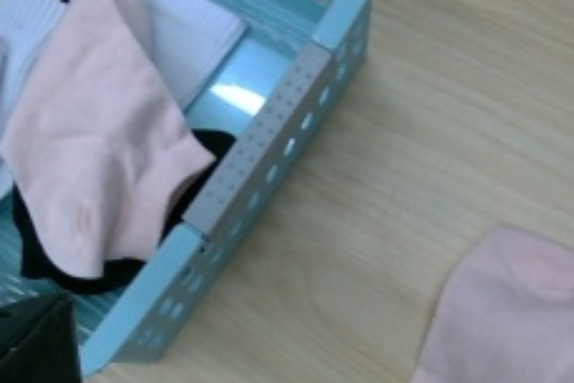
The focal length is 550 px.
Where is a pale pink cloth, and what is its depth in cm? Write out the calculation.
Location: (101, 152)
Opposite edges: (11, 163), (168, 94)
Size in pixels = sqrt((168 - 11)^2 + (163 - 94)^2) = 171 px
Physical size ≈ 7.5 cm
Depth = focal length * physical size / size in pixels = 550 * 7.5 / 171 = 24.1 cm
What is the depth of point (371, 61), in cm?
28.0
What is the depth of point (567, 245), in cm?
24.9
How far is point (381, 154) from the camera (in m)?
0.268
